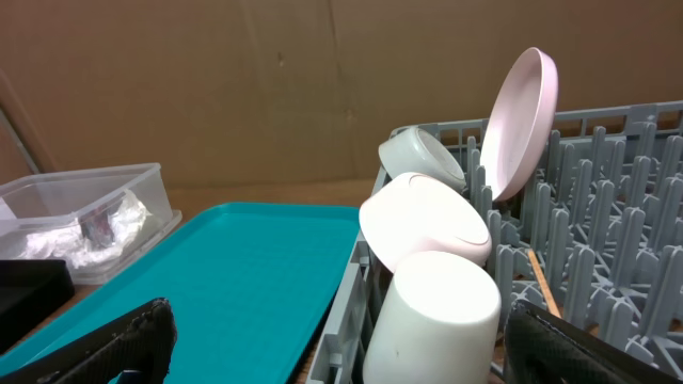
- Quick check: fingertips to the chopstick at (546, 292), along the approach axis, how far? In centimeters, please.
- Projected onto the approach axis, the distance from the fingertips to the chopstick at (546, 292) comes to 17.0 cm.
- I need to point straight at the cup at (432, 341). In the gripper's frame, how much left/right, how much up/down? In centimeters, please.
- In the gripper's own frame, pointing the fingers straight at the cup at (432, 341) calls for a shift of 4.5 cm to the right and 6.3 cm down.
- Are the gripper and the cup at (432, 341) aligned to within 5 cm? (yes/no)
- no
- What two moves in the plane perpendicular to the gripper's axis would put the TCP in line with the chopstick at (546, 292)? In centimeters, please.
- The sideways and vertical offset from the gripper's axis to the chopstick at (546, 292) is 18.4 cm to the right and 13.9 cm down.
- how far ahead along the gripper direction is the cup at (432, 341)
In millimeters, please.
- Depth-wise, along the approach, the cup at (432, 341) lies in front of the fingers by 49 mm.
